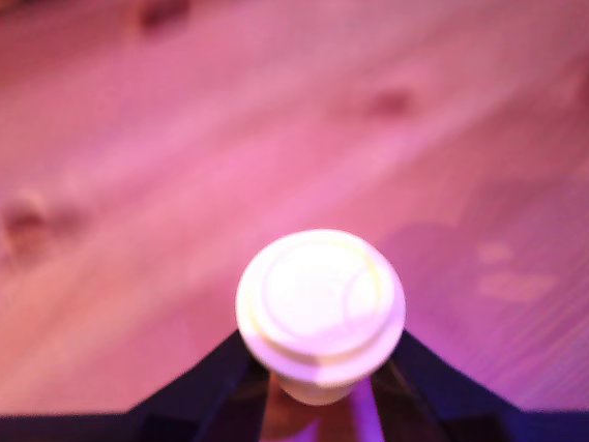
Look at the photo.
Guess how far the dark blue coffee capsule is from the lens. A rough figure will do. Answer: not in the image
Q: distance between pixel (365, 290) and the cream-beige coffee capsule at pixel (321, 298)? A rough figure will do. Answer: 10 millimeters
